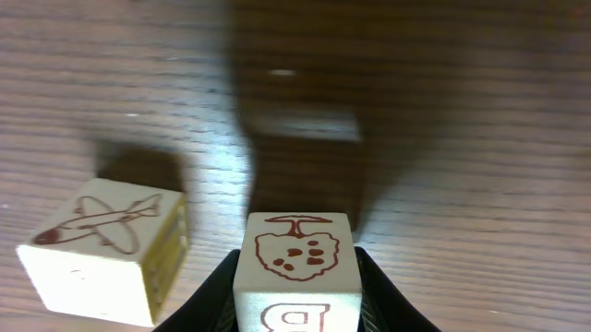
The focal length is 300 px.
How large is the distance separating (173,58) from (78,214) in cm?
5.2

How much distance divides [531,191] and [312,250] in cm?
6.6

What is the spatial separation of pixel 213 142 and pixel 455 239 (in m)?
0.083

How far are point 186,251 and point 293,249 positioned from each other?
0.161ft

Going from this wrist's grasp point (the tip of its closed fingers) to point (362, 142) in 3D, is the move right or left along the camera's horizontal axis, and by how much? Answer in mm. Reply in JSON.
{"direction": "right", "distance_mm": 19}

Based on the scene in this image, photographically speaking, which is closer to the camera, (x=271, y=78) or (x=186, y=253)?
(x=271, y=78)

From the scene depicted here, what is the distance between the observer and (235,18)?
2.69 inches

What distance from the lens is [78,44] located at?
0.075 meters

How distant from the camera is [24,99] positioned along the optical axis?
0.084 metres

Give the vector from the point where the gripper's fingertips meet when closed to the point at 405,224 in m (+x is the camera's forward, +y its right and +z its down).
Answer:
(0.002, 0.037, -0.015)

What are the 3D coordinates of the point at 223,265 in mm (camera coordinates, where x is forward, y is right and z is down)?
(79, -18, 27)

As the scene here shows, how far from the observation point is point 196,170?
3.62 inches

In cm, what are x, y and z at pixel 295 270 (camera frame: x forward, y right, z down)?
(7.5, 0.1, 2.6)

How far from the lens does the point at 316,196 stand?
0.093 meters

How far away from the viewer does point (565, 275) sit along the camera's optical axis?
4.02 inches

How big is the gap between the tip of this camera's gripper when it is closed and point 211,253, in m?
0.035

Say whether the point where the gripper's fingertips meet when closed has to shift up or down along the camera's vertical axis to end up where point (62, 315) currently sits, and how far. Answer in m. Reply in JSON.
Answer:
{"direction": "down", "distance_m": 0.040}

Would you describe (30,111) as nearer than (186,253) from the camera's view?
Yes

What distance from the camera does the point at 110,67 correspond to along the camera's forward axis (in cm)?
7.7

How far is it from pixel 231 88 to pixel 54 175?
71 millimetres

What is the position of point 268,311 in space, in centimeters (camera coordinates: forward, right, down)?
(7.3, -0.6, 3.6)

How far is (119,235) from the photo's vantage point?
8.0 cm

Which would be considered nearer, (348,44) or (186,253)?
(348,44)

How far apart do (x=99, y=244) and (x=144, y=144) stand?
0.030 meters

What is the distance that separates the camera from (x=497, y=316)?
11.8 centimetres
